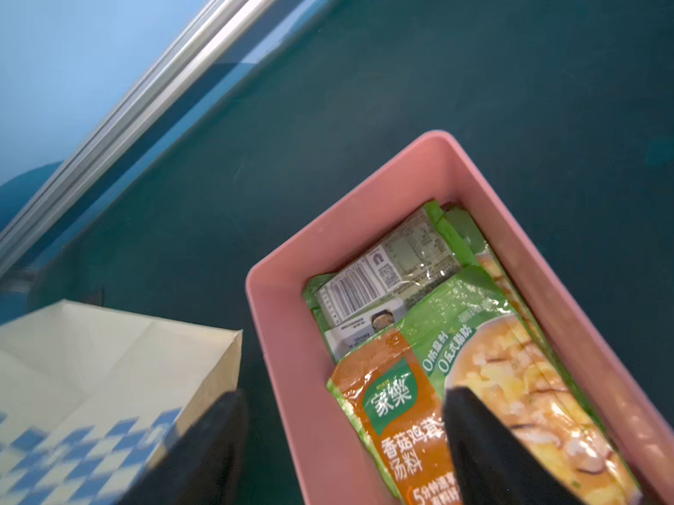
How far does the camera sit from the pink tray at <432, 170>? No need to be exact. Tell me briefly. The depth at the pink tray at <432, 170> is 189 millimeters.
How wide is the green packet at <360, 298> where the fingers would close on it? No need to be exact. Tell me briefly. The width of the green packet at <360, 298> is 50 millimeters.
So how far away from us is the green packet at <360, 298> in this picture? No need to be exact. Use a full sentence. The z-distance from the camera to the green packet at <360, 298> is 218 millimeters.
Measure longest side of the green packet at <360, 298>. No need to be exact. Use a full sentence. Taking its longest dimension, the green packet at <360, 298> measures about 121 millimeters.
